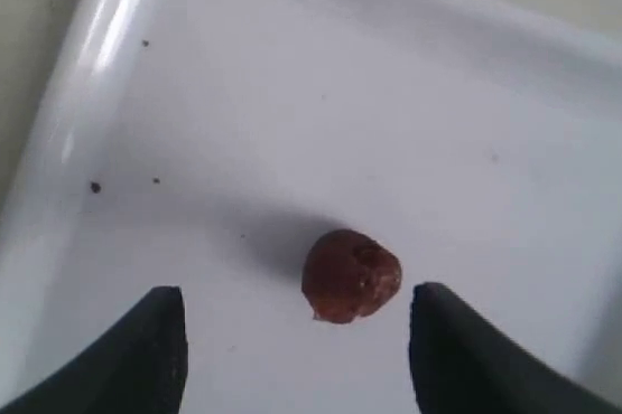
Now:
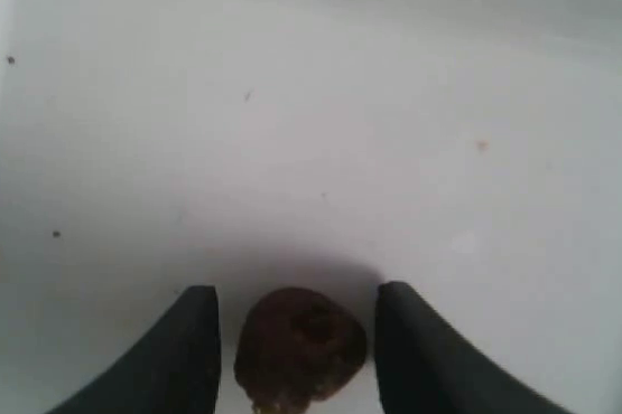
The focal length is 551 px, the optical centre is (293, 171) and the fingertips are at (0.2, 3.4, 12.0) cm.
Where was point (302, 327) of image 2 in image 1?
[357, 255]
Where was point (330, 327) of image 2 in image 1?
[377, 258]
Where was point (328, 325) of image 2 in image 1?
[376, 256]
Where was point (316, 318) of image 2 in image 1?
[367, 250]
